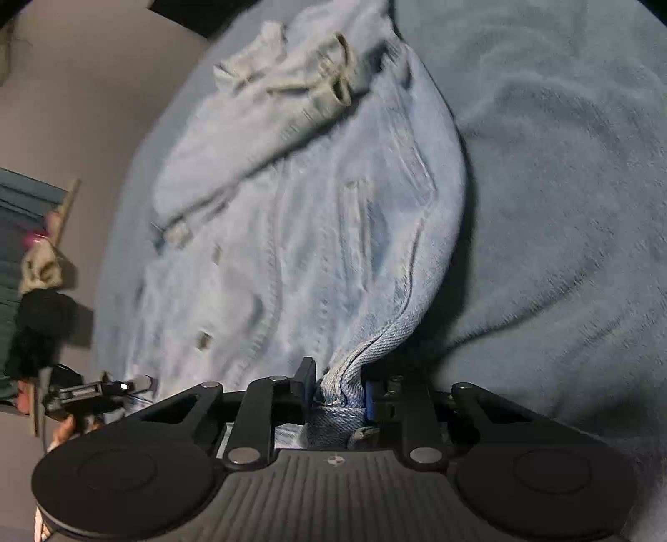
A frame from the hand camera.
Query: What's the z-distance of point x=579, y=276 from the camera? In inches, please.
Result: 5.4 inches
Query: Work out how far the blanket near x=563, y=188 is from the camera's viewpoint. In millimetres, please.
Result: 149 millimetres
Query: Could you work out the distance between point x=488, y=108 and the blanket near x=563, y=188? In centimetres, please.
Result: 8.7 centimetres
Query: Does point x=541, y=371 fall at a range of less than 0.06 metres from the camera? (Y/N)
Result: N
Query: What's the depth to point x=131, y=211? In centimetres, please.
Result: 88.0 centimetres
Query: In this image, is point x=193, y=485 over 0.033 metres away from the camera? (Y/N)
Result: Y
